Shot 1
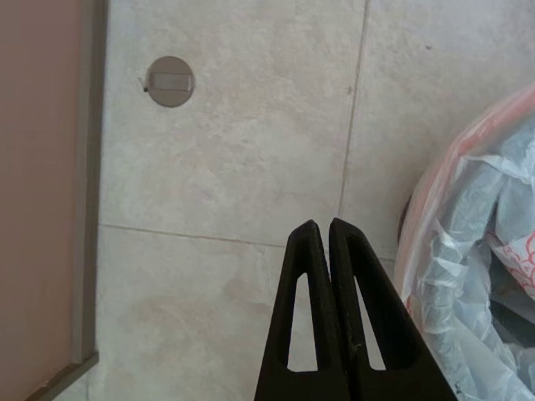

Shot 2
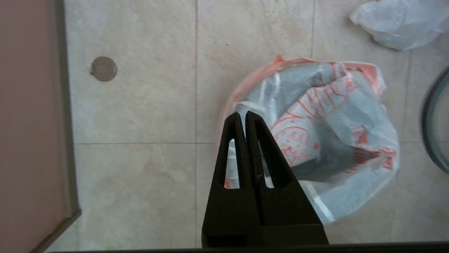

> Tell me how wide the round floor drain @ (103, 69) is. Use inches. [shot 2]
2.5 inches
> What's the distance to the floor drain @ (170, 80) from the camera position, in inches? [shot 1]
It's about 21.5 inches away.
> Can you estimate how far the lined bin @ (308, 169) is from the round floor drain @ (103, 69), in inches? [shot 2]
roughly 20.6 inches
